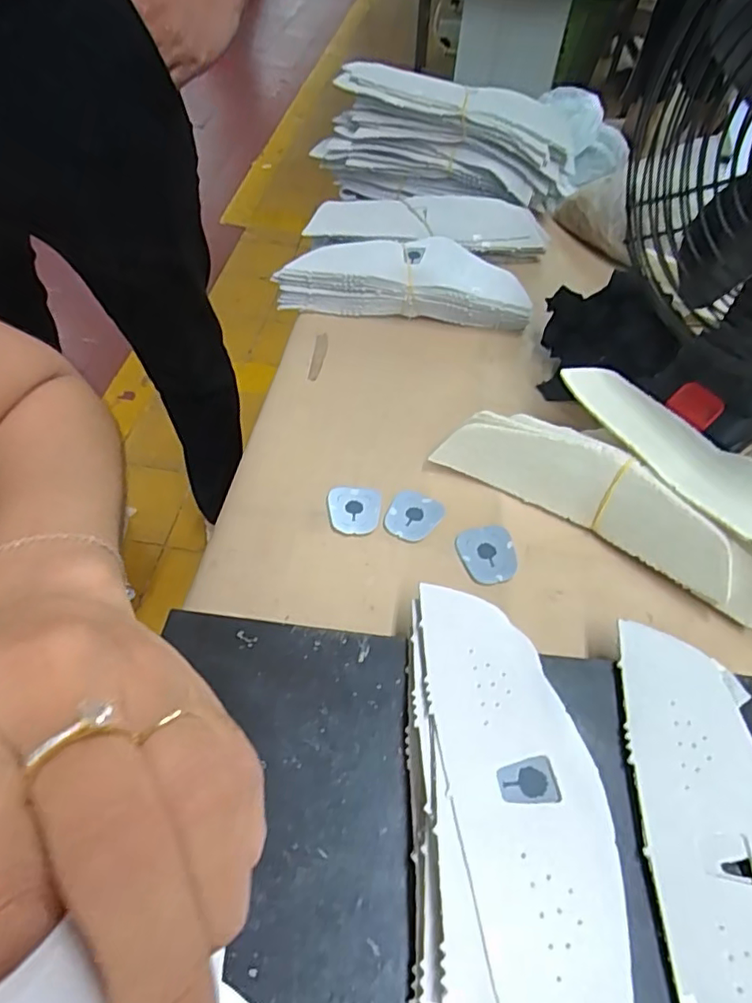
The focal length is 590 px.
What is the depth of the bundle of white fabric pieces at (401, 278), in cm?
49.3
